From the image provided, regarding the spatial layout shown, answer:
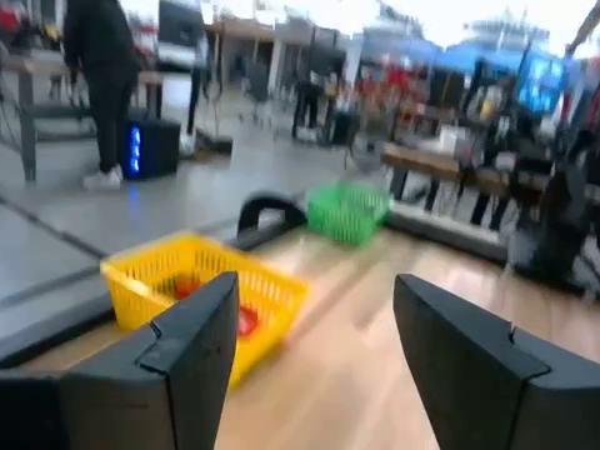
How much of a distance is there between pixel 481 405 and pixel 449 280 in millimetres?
545

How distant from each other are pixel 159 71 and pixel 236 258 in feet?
12.568

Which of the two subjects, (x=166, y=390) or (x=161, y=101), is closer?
(x=166, y=390)

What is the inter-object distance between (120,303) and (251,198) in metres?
0.337

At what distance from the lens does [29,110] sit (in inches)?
115.03

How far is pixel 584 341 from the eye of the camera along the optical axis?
0.486 metres

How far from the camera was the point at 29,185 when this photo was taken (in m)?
2.893

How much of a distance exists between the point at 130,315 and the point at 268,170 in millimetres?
3721

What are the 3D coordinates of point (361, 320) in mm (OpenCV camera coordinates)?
(66, 104, 441)

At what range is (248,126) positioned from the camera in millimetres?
4659

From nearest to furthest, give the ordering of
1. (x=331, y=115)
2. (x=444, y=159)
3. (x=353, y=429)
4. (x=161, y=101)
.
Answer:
(x=353, y=429)
(x=444, y=159)
(x=161, y=101)
(x=331, y=115)

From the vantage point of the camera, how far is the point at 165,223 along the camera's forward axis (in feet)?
8.821

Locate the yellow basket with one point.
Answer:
(278,303)

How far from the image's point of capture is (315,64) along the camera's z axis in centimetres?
412.4

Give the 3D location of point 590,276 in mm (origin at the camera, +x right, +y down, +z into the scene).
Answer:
(441, 79, 628)

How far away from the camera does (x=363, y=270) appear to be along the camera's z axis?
1.838ft

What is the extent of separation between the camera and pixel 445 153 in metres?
1.704

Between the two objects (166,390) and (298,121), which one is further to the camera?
(298,121)
